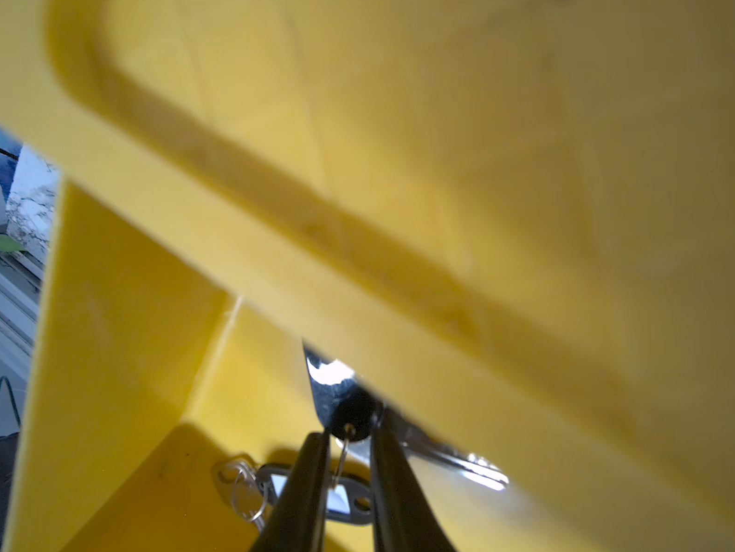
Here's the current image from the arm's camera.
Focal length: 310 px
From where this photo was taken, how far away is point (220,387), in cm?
11.9 centimeters
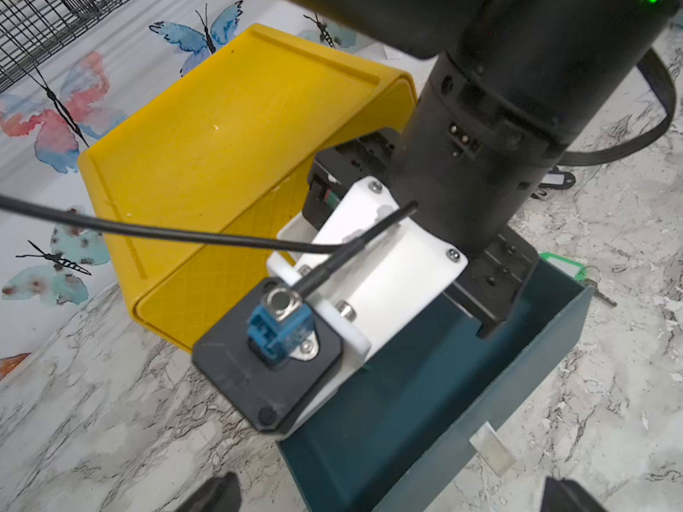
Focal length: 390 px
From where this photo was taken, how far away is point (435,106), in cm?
11.9 centimeters
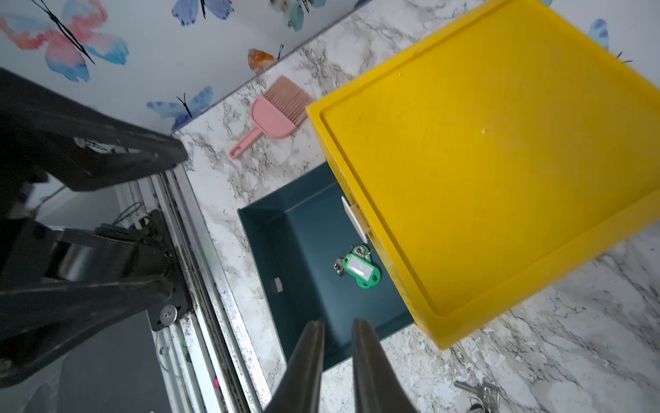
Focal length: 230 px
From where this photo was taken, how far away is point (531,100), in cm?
16.2 centimeters
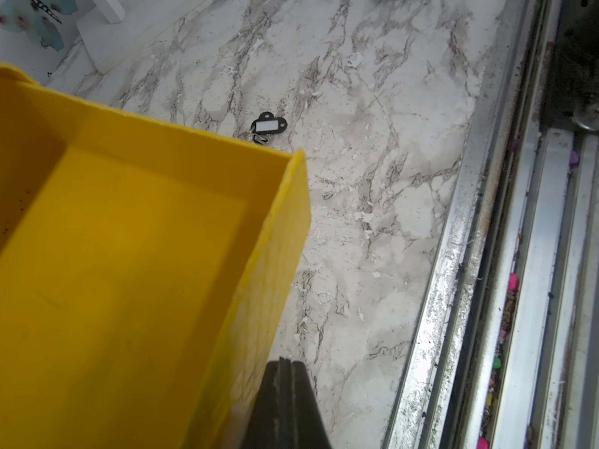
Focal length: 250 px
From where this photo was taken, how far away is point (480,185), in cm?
28.1 centimeters
